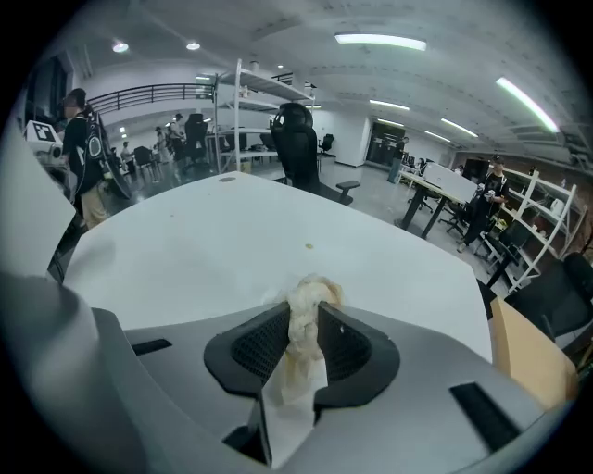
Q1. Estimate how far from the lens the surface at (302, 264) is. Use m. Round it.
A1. Around 0.17 m.

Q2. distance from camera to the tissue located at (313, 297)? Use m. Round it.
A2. Around 0.11 m.

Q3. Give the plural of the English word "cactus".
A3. The plural of "cactus" is "cacti", though "cactuses" is also accepted.

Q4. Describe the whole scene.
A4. A gripper holds a crumpled, pale tissue-like item over a white table in a large indoor workspace. Black office chairs, metal shelving and several people are in the background. Long ceiling lights run overhead, and there is a railing at the upper left.

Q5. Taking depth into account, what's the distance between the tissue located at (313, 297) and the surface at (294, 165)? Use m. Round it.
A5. Around 0.92 m.

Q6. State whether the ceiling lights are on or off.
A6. The ceiling lights are on.

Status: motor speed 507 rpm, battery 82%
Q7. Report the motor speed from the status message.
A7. 507 rpm

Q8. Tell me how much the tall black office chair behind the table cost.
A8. I can't tell what the chair cost from a photo.

